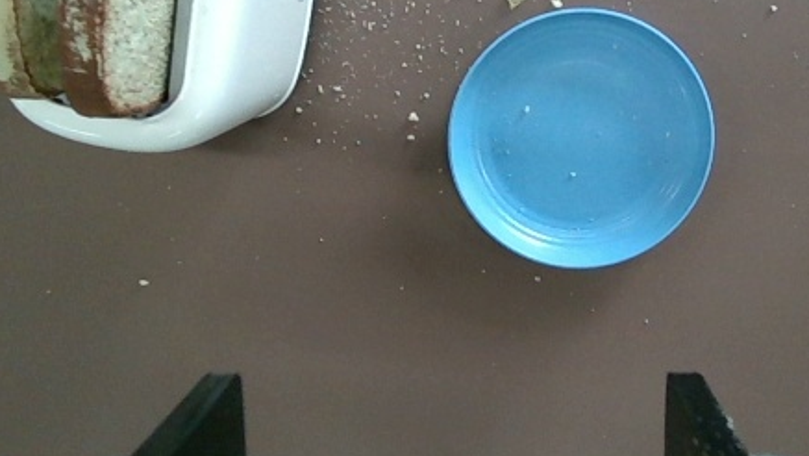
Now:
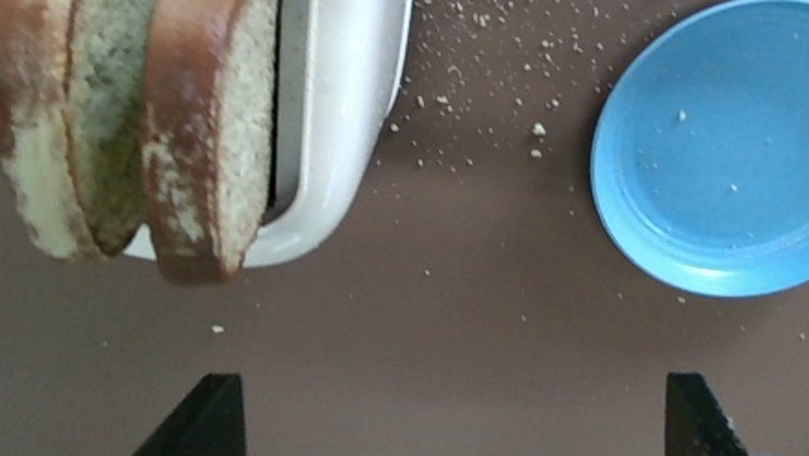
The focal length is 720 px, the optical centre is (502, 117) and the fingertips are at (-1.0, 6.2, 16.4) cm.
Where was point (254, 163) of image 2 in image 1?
[147, 52]
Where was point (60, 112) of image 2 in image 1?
out of view
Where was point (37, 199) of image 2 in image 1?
out of view
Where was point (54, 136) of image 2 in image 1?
out of view
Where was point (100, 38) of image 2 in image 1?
out of view
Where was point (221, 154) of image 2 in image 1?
[110, 9]
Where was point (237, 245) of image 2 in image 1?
[123, 93]
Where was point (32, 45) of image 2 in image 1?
out of view
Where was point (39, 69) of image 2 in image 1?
out of view
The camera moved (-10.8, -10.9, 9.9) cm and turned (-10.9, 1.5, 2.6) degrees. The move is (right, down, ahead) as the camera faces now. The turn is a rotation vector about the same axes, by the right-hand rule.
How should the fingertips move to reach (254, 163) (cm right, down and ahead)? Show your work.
In image 1: (147, 52)
Lens distortion: small
With the camera's turn undone = (147, 52) rotated by (10.9, -1.5, -2.6) degrees = (105, -74)
Parallax in y = -74 - 163 = -237 px
Pixels from centre = -74 - 117 = -191 px
Depth = (focal length * move down - pixels from centre * move ahead) / parallax = (720 * (-10.9) - (-191) * 9.9) / (-237) = (-7848 - (-1890.9)) / (-237) = -5957.1 / (-237) = 25.1 cm
Right of the camera = (x - centre x) * depth / focal length = (254 - 502) * 25.1 / 720 = -8.6 cm
Down from the camera = (y - centre y) * depth / focal length = (163 - 117) * 25.1 / 720 = 1.6 cm
From the fingertips = (right, down, depth) - fingertips = (-8.6, 1.6, 25.1) - (-1.0, 6.2, 16.4) = (-7.6, -4.6, 8.7) cm
If I closed now, would that point be between the fingertips? no
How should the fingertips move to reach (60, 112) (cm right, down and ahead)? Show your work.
In image 1: out of view, so can't triangulate
Estimated depth ≈ 18.5 cm
Right of the camera = (x - centre x) * depth / focal length = (60 - 502) * 18.5 / 720 = -11.4 cm
Down from the camera = (y - centre y) * depth / focal length = (112 - 117) * 18.5 / 720 = -0.1 cm
From the fingertips = (right, down, depth) - fingertips = (-11.4, -0.1, 18.5) - (-1.0, 6.2, 16.4) = (-10.4, -6.3, 2.1) cm
If I closed now, would that point be between the fingertips? no
